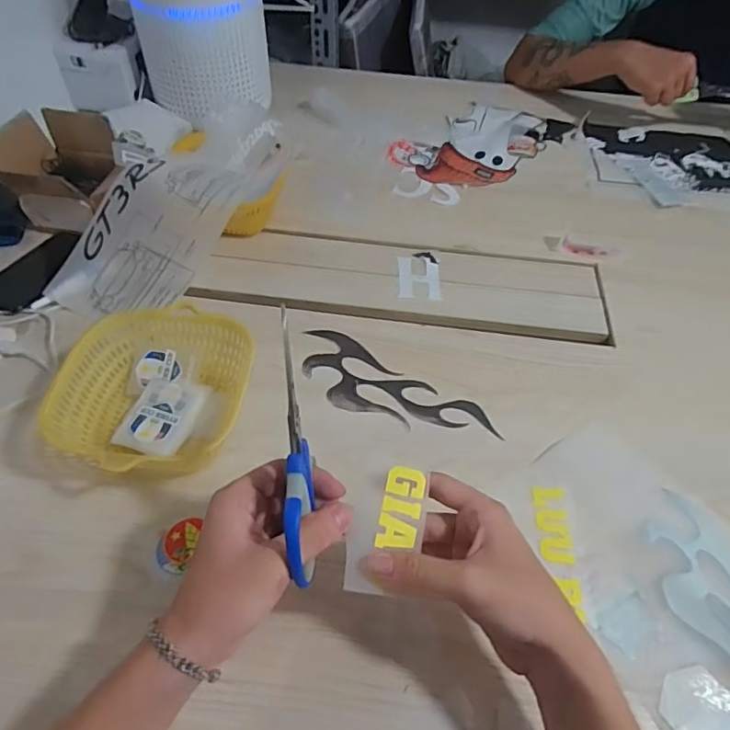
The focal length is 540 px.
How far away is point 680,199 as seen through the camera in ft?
2.736

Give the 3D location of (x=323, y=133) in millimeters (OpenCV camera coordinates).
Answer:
(-73, -403, 934)

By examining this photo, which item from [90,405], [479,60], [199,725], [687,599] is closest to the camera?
[199,725]

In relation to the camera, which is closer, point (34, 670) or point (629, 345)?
point (34, 670)

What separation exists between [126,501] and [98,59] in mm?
782

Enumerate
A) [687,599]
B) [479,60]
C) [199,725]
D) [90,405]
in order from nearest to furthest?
[199,725], [687,599], [90,405], [479,60]

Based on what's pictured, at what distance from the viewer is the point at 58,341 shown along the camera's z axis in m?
0.593

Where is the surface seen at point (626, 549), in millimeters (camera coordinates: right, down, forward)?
(229, 162, 469)

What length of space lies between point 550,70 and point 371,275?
0.640m

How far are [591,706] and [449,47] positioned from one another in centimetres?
229.8

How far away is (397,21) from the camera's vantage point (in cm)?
142.9

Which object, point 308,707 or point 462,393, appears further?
point 462,393

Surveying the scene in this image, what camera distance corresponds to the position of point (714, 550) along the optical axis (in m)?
0.472

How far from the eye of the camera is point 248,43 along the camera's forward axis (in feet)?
2.885

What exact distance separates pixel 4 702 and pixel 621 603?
0.478 m

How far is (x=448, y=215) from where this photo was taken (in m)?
0.790

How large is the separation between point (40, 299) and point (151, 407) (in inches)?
9.02

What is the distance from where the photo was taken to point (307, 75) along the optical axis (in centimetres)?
110.6

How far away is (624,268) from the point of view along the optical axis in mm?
718

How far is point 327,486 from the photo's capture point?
376 mm

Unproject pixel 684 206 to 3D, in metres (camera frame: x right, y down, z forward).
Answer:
(0.488, -0.242, 0.818)

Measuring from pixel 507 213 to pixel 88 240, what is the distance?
1.856ft
